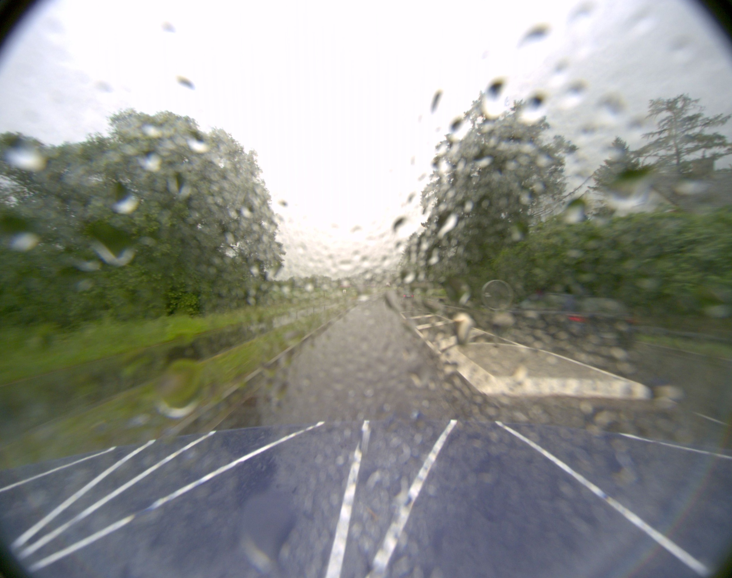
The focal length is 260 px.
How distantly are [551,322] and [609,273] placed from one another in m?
6.85

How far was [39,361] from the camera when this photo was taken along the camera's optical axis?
5.60 m

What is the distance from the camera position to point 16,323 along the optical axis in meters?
17.5

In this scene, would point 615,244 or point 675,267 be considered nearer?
point 675,267

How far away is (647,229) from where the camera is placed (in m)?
9.34

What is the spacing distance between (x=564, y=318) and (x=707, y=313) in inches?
259

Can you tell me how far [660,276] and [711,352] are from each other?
4260 mm

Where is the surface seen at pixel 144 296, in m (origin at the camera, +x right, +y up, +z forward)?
(-15.76, -0.35, 18.18)

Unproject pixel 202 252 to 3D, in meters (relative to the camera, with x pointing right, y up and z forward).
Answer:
(-15.31, 3.63, 23.88)

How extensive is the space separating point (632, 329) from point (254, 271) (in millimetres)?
29896

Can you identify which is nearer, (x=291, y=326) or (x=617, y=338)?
(x=617, y=338)

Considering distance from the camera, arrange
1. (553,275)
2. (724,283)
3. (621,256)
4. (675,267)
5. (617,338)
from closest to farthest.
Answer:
(617,338) → (724,283) → (675,267) → (621,256) → (553,275)

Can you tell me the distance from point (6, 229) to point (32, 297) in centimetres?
825

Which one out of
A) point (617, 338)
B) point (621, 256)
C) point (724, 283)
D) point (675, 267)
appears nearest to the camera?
point (617, 338)

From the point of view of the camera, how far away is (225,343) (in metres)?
22.5

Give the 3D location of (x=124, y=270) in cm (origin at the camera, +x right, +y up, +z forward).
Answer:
(-1696, 150, 1793)

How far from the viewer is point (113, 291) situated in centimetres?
1862

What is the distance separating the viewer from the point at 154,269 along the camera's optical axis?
61.7 feet

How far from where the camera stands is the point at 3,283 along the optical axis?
1937 centimetres

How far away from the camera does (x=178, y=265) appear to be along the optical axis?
20820mm

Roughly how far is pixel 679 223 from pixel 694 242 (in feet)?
4.15

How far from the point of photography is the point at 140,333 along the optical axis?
27.5 feet

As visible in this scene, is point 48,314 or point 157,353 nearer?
point 157,353
